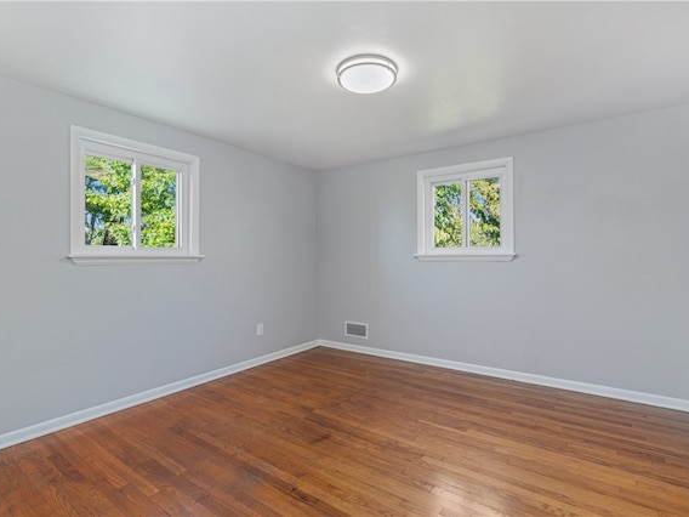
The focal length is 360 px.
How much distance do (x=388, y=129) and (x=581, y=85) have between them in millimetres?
1486

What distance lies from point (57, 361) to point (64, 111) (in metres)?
1.76

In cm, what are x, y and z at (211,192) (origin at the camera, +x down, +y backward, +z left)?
(-65, -353, 130)

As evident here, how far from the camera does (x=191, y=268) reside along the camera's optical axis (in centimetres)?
334

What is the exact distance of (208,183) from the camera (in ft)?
11.5

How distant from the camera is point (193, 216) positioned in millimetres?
3372

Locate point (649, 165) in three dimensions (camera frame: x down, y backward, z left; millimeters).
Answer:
(-739, -2799, -2432)

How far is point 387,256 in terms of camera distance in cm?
425

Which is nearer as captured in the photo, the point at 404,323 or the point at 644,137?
the point at 644,137

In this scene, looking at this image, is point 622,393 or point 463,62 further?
point 622,393

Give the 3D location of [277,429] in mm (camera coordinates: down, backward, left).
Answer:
(1175, -2467, 462)

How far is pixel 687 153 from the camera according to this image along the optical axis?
2669 mm

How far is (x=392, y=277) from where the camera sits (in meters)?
4.21

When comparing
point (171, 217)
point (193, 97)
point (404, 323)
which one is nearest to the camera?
point (193, 97)

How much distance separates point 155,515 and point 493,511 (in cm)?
155

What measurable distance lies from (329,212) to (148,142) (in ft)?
7.50

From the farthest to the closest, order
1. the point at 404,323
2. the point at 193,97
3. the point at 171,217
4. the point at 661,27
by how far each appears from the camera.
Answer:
the point at 404,323 → the point at 171,217 → the point at 193,97 → the point at 661,27

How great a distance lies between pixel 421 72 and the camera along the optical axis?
2.25 metres

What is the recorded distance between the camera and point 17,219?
2.35m

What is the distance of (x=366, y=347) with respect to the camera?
4417mm

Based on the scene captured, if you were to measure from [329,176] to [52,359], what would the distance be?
3.41 metres

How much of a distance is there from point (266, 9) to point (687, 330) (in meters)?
3.58
